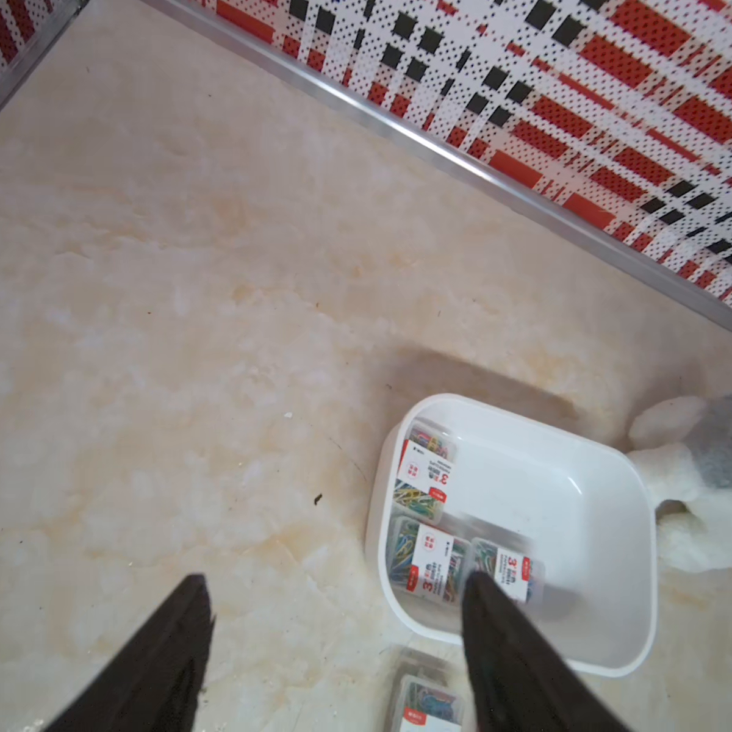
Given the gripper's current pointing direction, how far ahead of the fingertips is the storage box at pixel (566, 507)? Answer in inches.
Around 9.4 inches forward.
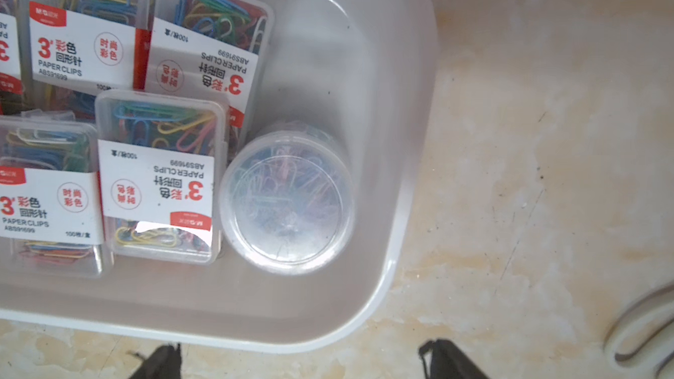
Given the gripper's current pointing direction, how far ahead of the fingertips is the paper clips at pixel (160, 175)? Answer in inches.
Around 2.6 inches forward.
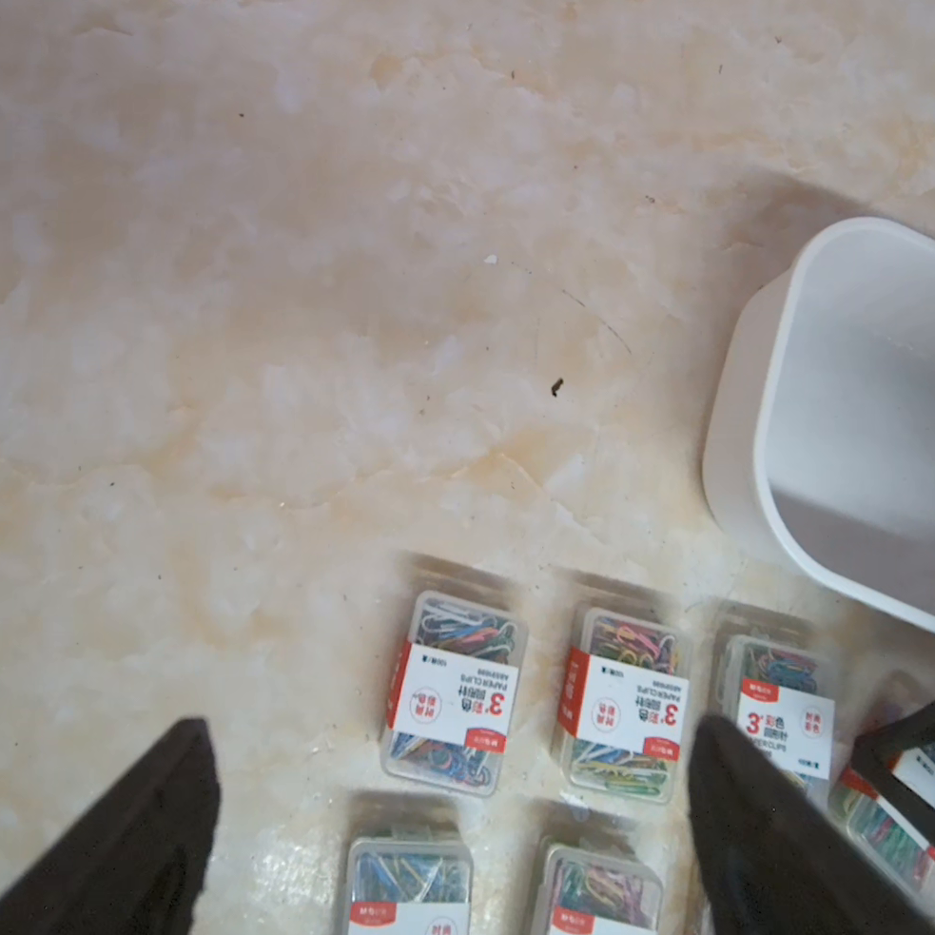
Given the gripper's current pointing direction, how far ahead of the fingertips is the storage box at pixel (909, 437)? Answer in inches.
Around 9.6 inches forward.
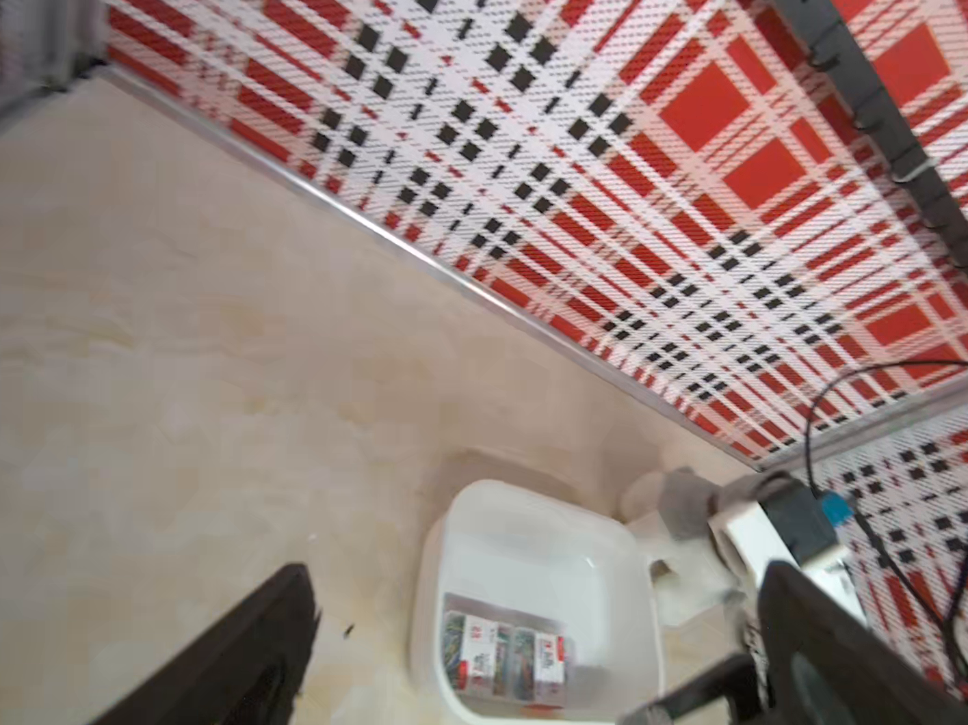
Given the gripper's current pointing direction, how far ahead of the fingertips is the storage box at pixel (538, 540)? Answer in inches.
Around 10.7 inches forward.
